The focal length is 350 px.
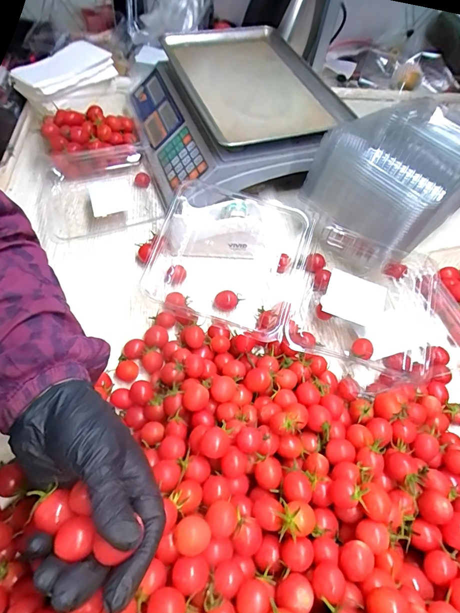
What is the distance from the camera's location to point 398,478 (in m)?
0.32

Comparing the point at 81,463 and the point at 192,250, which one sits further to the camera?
the point at 192,250

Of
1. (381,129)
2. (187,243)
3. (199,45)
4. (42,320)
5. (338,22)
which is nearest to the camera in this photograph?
(42,320)

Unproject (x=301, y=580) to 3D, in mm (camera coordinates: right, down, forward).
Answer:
(53, 205, 260)

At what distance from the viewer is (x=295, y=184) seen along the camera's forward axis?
2.015 feet

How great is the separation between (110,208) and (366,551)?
561 mm

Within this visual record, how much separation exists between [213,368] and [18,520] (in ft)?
0.75

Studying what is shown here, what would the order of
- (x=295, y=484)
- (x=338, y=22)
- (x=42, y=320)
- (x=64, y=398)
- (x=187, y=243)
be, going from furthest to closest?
(x=338, y=22)
(x=187, y=243)
(x=295, y=484)
(x=42, y=320)
(x=64, y=398)

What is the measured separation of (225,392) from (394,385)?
20.7 cm

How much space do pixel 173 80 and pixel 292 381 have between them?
613mm

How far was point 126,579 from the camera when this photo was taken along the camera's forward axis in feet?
0.63

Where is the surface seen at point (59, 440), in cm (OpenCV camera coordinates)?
(-10.4, 8.2, 21.2)

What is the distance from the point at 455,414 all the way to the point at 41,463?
0.43 m

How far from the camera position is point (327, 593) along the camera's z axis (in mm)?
249

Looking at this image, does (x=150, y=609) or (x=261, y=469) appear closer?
(x=150, y=609)

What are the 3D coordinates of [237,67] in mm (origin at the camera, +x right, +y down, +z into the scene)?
(13, -435, 633)

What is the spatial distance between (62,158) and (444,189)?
23.72 inches

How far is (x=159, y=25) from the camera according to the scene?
85.9 centimetres

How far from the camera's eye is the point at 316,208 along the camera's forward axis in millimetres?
528

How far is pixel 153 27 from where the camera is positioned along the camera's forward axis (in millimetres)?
857

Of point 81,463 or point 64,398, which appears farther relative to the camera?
point 64,398

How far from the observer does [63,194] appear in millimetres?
566

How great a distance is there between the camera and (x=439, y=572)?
0.28 m
